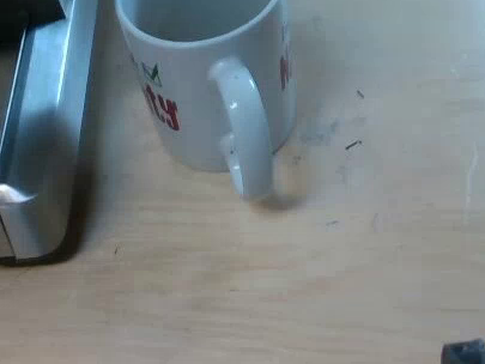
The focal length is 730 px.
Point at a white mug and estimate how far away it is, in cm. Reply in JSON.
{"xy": [196, 61], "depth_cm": 33.7}
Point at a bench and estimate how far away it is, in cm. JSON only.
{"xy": [313, 343], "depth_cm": 34.6}
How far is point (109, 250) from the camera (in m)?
0.39
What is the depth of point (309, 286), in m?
0.36
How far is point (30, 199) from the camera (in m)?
0.36
